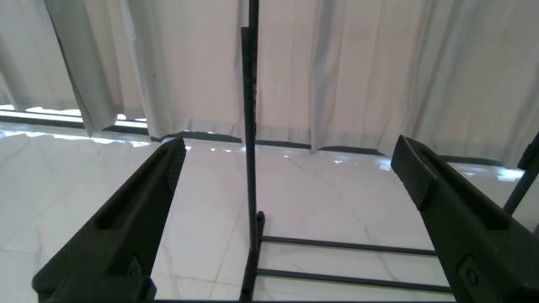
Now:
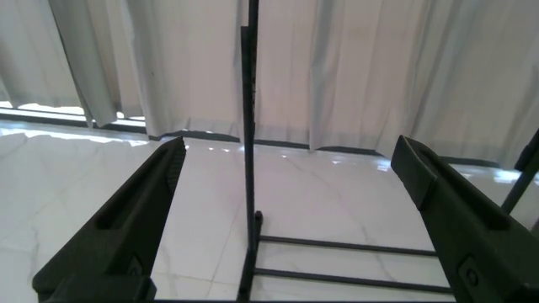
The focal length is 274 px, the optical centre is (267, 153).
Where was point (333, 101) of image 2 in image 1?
[334, 101]
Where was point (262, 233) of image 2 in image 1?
[264, 234]
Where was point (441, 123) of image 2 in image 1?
[443, 122]
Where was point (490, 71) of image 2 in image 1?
[492, 70]
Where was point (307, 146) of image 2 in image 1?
[309, 146]
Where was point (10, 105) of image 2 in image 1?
[12, 108]
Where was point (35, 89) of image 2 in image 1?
[39, 93]
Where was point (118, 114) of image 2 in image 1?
[119, 115]
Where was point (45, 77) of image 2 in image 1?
[47, 80]
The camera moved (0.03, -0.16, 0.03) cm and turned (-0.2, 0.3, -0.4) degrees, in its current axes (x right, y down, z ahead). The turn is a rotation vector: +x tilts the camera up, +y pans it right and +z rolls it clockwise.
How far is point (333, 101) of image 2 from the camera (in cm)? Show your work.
Same point in image 1: (334, 101)
Lens distortion: small
Without the rotation = (334, 101) rotated by (0.2, -0.3, 0.4) degrees = (333, 101)
Shift in x = 333 − 333 = 0 px, too small to triangulate
Estimated depth ≈ 149.4 cm
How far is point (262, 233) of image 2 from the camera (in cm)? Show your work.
Same point in image 1: (264, 234)
Lens distortion: small
Without the rotation = (264, 234) rotated by (0.2, -0.3, 0.4) degrees = (262, 233)
Shift in x = 262 − 262 = 0 px, too small to triangulate
Estimated depth ≈ 105.1 cm
